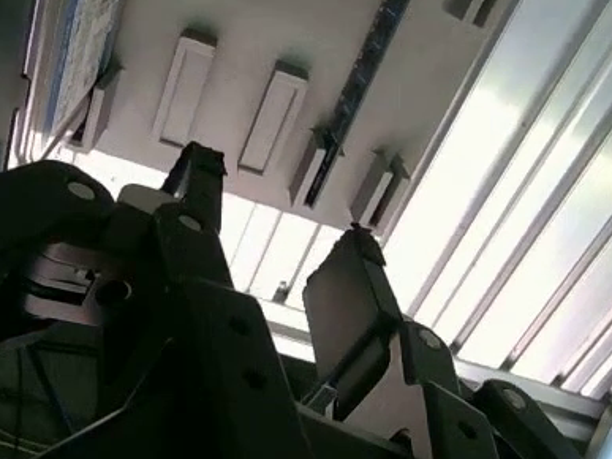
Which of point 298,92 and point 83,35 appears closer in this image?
point 83,35

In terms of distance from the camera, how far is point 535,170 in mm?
358

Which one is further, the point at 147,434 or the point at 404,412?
the point at 404,412

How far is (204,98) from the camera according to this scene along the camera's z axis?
0.313 m

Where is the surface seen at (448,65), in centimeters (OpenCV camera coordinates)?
(6.9, -8.0, 31.9)

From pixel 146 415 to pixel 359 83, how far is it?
0.246 m

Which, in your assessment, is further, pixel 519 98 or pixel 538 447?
pixel 519 98

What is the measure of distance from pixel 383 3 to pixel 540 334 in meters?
0.234

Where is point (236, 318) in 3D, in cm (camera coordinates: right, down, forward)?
(-1.0, 1.3, 8.9)

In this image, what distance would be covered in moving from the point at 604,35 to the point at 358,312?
10.23 inches

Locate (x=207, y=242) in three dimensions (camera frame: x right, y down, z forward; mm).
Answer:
(-17, 2, 108)

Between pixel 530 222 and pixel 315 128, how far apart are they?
139 millimetres

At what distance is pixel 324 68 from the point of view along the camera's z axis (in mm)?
313

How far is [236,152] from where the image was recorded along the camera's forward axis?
32.8cm

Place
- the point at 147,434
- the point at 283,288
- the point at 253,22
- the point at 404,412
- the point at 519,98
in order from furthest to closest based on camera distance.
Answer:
the point at 283,288 > the point at 519,98 > the point at 253,22 > the point at 404,412 > the point at 147,434

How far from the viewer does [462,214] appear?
14.50 inches

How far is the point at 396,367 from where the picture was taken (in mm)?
115

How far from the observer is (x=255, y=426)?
0.233 feet

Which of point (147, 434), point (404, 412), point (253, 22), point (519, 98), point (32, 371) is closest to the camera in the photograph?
point (147, 434)

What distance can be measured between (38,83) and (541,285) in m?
0.321

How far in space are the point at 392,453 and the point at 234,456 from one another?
0.032 m

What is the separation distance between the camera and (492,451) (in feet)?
0.307

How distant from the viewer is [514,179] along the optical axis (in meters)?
0.360
